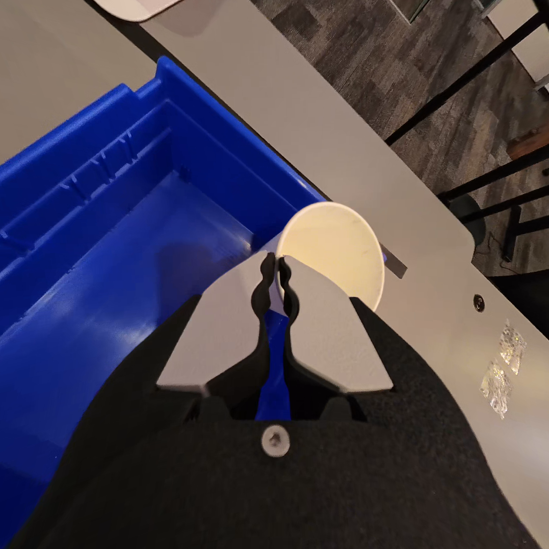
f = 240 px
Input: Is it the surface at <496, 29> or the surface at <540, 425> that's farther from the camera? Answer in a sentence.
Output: Checking the surface at <496, 29> against the surface at <540, 425>, the farther from the camera turns out to be the surface at <496, 29>.
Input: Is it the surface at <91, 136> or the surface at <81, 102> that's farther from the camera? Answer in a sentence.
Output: Checking the surface at <91, 136> against the surface at <81, 102>, the farther from the camera turns out to be the surface at <81, 102>.
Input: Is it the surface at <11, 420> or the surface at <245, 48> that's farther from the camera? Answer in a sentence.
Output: Checking the surface at <11, 420> against the surface at <245, 48>, the farther from the camera turns out to be the surface at <245, 48>.
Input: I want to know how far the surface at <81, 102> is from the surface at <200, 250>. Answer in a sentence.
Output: The surface at <200, 250> lies at a distance from the surface at <81, 102> of about 172 millimetres.
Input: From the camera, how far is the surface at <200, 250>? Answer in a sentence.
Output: The distance from the camera to the surface at <200, 250> is 240 millimetres.
